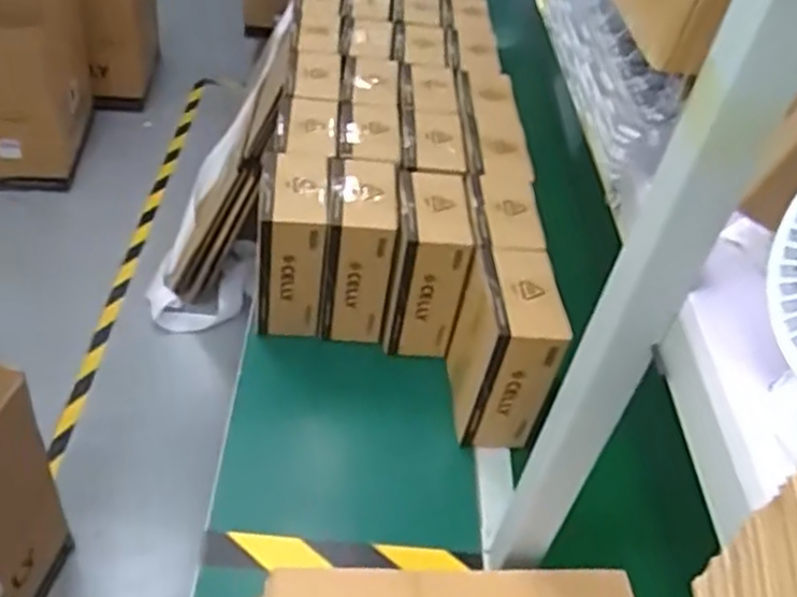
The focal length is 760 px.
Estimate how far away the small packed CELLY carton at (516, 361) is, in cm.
90.7
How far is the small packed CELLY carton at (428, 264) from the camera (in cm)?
100.7
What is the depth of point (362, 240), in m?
0.976
